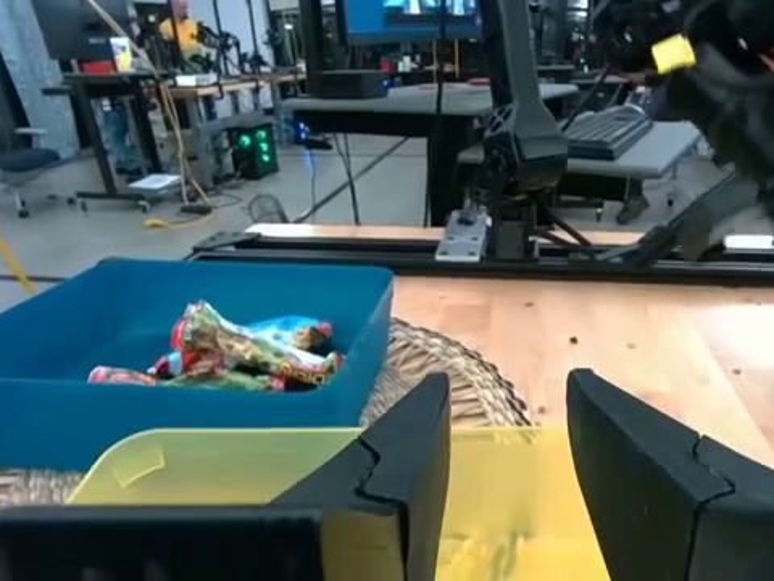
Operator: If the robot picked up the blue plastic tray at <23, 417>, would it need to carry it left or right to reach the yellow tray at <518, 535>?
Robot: Right
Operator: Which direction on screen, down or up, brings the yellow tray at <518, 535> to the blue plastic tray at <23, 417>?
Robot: Up
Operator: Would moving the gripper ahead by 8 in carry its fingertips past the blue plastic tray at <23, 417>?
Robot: Yes
